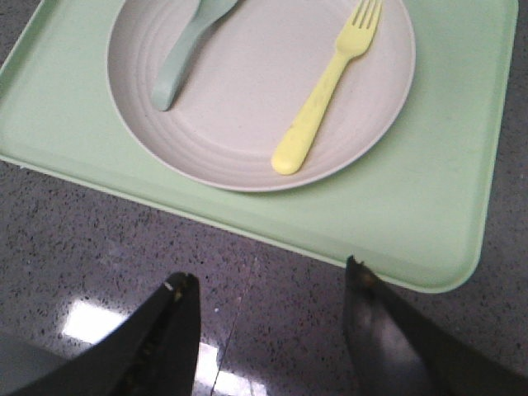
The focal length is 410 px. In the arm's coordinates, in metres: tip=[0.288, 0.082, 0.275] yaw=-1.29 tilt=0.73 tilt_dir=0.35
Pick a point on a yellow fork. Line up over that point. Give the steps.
Yellow fork: pixel (355, 39)
Going straight down, the gripper lands at: (288, 325)
Gap right in the image ≈ 0.062 m
Gap up in the image ≈ 0.213 m
Image right, in the arm's axes = (cos(yaw), sin(yaw)) = (cos(-1.29), sin(-1.29)) = (0.277, -0.961)
Image up, in the arm's axes = (-sin(yaw), cos(yaw)) = (0.961, 0.277)
Move = gap right · image right + gap up · image up = 0.062 · (0.277, -0.961) + 0.213 · (0.961, 0.277) = (0.222, -0.001) m
Goal = tip + move = (0.288, 0.082) + (0.222, -0.001) = (0.510, 0.081) m
Length of the move = √(0.222² + (-0.001)²) = 0.222 m
Lined up to begin with (within 0.02 m)? 0.222 ≥ 0.02, so no
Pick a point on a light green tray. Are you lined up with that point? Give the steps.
Light green tray: pixel (404, 209)
Going straight down, the gripper lands at: (288, 325)
Gap right in the image ≈ 0.085 m
Gap up in the image ≈ 0.073 m
Image right, in the arm's axes = (cos(yaw), sin(yaw)) = (cos(-1.29), sin(-1.29)) = (0.277, -0.961)
Image up, in the arm's axes = (-sin(yaw), cos(yaw)) = (0.961, 0.277)
Move = gap right · image right + gap up · image up = 0.085 · (0.277, -0.961) + 0.073 · (0.961, 0.277) = (0.094, -0.061) m
Goal = tip + move = (0.288, 0.082) + (0.094, -0.061) = (0.382, 0.021) m
Length of the move = √(0.094² + (-0.061)²) = 0.112 m
Lined up (within 0.02 m)? 0.112 ≥ 0.02, so no
